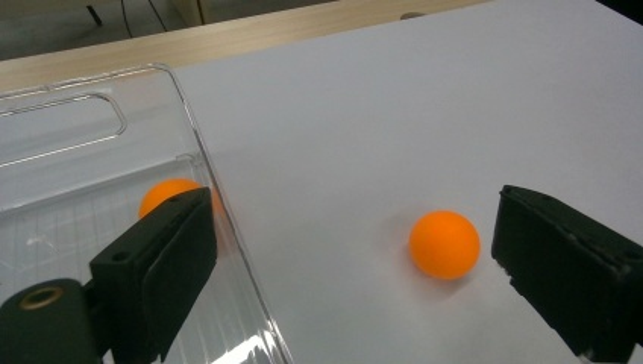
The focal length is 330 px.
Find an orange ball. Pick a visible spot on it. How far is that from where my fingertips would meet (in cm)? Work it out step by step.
Where the fingertips would meet: at (349, 203), depth ≈ 11.4 cm
Orange ball: at (443, 240), depth ≈ 18.2 cm
Forward = object depth - fingertip depth = 18.2 - 11.4 = 6.8 cm
Right of the fingertips ≈ 5.8 cm
Down from the fingertips ≈ 2.5 cm
Total distance = √(forward² + right² + down²) = √(6.8² + 5.8² + 2.5²) = 9.3 cm
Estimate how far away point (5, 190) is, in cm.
21.5
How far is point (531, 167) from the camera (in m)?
0.27
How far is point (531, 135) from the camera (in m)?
0.29
